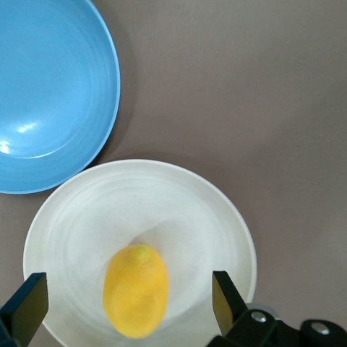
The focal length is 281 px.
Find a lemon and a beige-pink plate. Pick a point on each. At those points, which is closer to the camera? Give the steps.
Lemon: at (136, 290), depth ≈ 23.2 cm
Beige-pink plate: at (204, 216), depth ≈ 26.5 cm
Depths: 23.2 < 26.5
Closer to the camera: lemon
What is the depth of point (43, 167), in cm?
26.1
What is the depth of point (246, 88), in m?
0.261
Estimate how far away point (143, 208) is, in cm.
27.4
